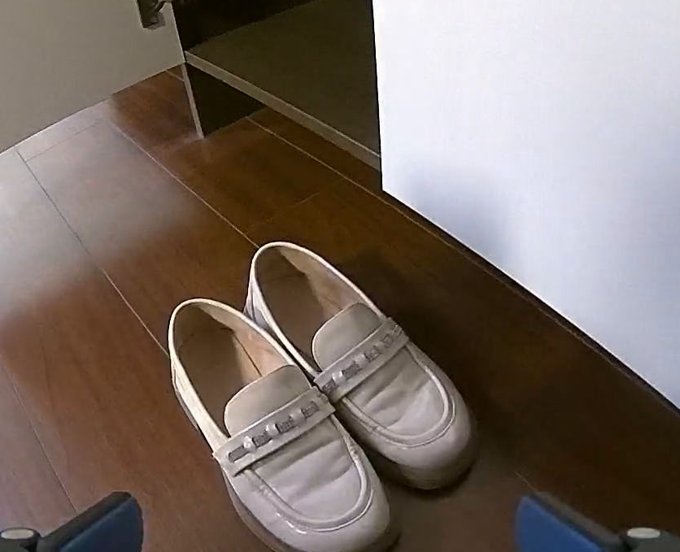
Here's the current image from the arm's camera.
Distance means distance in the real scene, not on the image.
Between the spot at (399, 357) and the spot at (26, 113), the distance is 50 centimeters.
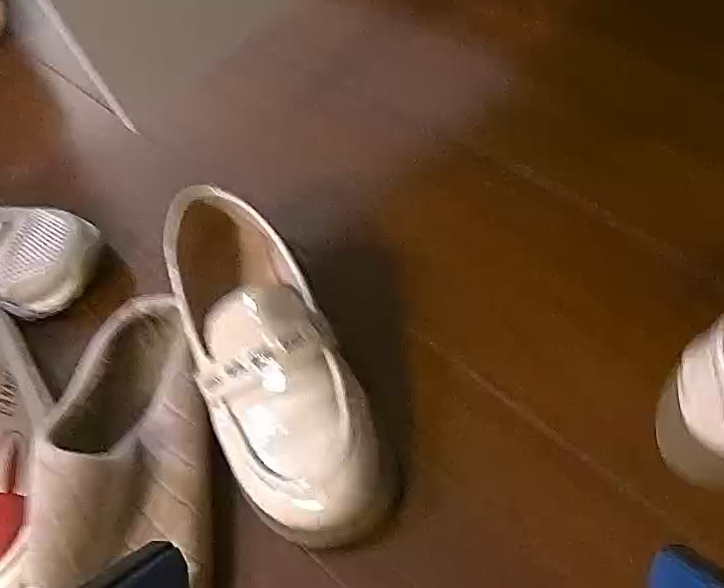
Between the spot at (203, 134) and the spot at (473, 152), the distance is 25 centimeters.
